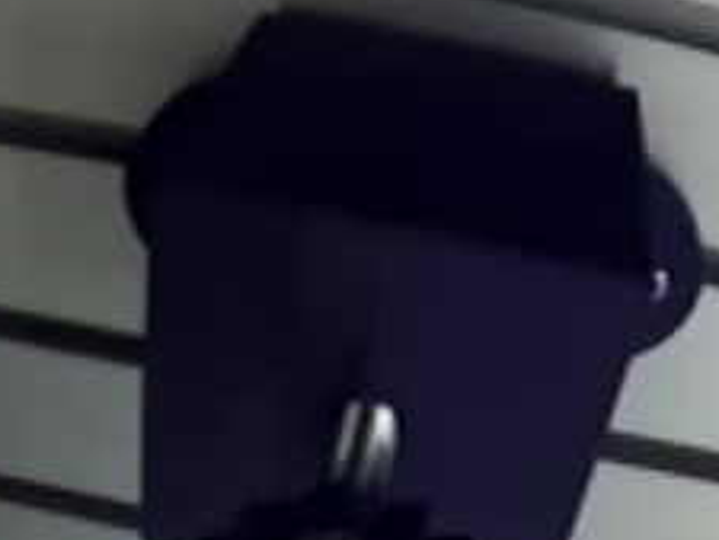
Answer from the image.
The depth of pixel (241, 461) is 203 millimeters.
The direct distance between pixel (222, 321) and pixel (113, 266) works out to 92 millimeters.
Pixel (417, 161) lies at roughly 195 millimeters from the camera.
